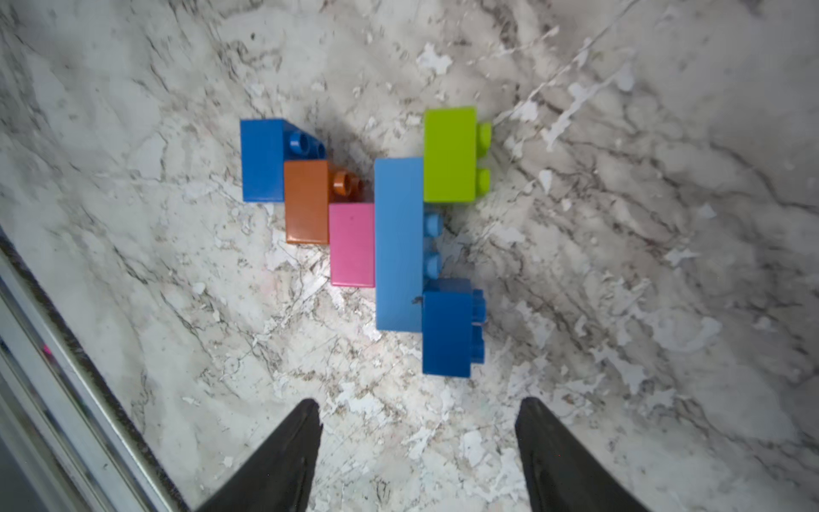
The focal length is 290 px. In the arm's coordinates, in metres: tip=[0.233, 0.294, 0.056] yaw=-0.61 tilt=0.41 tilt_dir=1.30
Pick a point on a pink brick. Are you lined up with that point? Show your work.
Pink brick: at (353, 243)
Spot straight below the gripper: (428, 353)
Offset right in the image ≈ -0.027 m
Offset up in the image ≈ 0.053 m
Image right, in the arm's axes = (cos(yaw), sin(yaw)) = (cos(-0.61), sin(-0.61)) = (0.820, -0.573)
Image up, in the arm's axes = (-sin(yaw), cos(yaw)) = (0.573, 0.820)
Move = offset right × image right + offset up × image up = -0.027 × (0.820, -0.573) + 0.053 × (0.573, 0.820) = (0.008, 0.059) m
Target = tip + move = (0.233, 0.294) + (0.008, 0.059) = (0.241, 0.353) m
Distance to move = √(0.008² + 0.059²) = 0.060 m
Lined up (within 0.02 m)? 0.060 ≥ 0.02, so no
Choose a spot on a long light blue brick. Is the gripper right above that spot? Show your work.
Long light blue brick: at (398, 283)
Spot straight below the gripper: (428, 353)
Offset right in the image ≈ -0.009 m
Offset up in the image ≈ 0.039 m
Image right, in the arm's axes = (cos(yaw), sin(yaw)) = (cos(-0.61), sin(-0.61)) = (0.820, -0.573)
Image up, in the arm's axes = (-sin(yaw), cos(yaw)) = (0.573, 0.820)
Move = offset right × image right + offset up × image up = -0.009 × (0.820, -0.573) + 0.039 × (0.573, 0.820) = (0.015, 0.037) m
Target = tip + move = (0.233, 0.294) + (0.015, 0.037) = (0.248, 0.331) m
Distance to move = √(0.015² + 0.037²) = 0.040 m
Lined up (within 0.02 m)? 0.040 ≥ 0.02, so no
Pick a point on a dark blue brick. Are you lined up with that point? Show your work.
Dark blue brick: at (445, 332)
Spot straight below the gripper: (428, 353)
Offset right in the image ≈ 0.009 m
Offset up in the image ≈ 0.022 m
Image right, in the arm's axes = (cos(yaw), sin(yaw)) = (cos(-0.61), sin(-0.61)) = (0.820, -0.573)
Image up, in the arm's axes = (-sin(yaw), cos(yaw)) = (0.573, 0.820)
Move = offset right × image right + offset up × image up = 0.009 × (0.820, -0.573) + 0.022 × (0.573, 0.820) = (0.020, 0.013) m
Target = tip + move = (0.233, 0.294) + (0.020, 0.013) = (0.253, 0.307) m
Distance to move = √(0.020² + 0.013²) = 0.024 m
Lined up (within 0.02 m)? 0.024 ≥ 0.02, so no
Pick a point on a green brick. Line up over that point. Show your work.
Green brick: at (449, 155)
Spot straight below the gripper: (428, 353)
Offset right in the image ≈ 0.010 m
Offset up in the image ≈ 0.084 m
Image right, in the arm's axes = (cos(yaw), sin(yaw)) = (cos(-0.61), sin(-0.61)) = (0.820, -0.573)
Image up, in the arm's axes = (-sin(yaw), cos(yaw)) = (0.573, 0.820)
Move = offset right × image right + offset up × image up = 0.010 × (0.820, -0.573) + 0.084 × (0.573, 0.820) = (0.056, 0.063) m
Target = tip + move = (0.233, 0.294) + (0.056, 0.063) = (0.289, 0.357) m
Distance to move = √(0.056² + 0.063²) = 0.084 m
Lined up already (within 0.02 m)? 0.084 ≥ 0.02, so no
